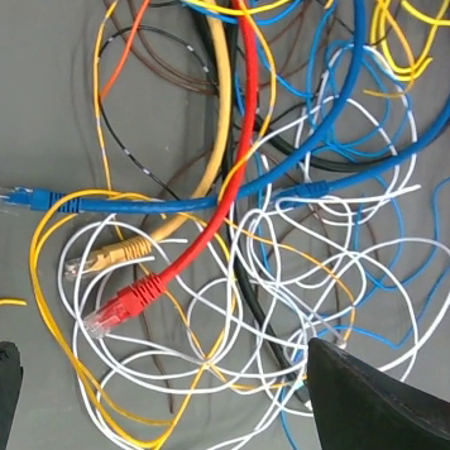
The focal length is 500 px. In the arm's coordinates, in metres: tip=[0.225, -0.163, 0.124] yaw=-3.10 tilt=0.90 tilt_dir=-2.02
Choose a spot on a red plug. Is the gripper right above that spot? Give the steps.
Red plug: at (130, 301)
Going straight down, the gripper lands at: (51, 308)
Offset right in the picture: about 0.035 m
Offset up in the picture: about 0.003 m
Picture right, in the arm's axes = (cos(yaw), sin(yaw)) = (cos(-3.10), sin(-3.10)) = (-0.999, -0.042)
Picture up, in the arm's axes = (-sin(yaw), cos(yaw)) = (0.042, -0.999)
Move = offset right * picture right + offset up * picture up = 0.035 * (-0.999, -0.042) + 0.003 * (0.042, -0.999) = (-0.035, -0.004) m
New position = tip + move = (0.225, -0.163) + (-0.035, -0.004) = (0.190, -0.167) m
Length of the move = sqrt((-0.035)^2 + (-0.004)^2) = 0.035 m
Lined up (within 0.02 m)? 0.035 >= 0.02, so no
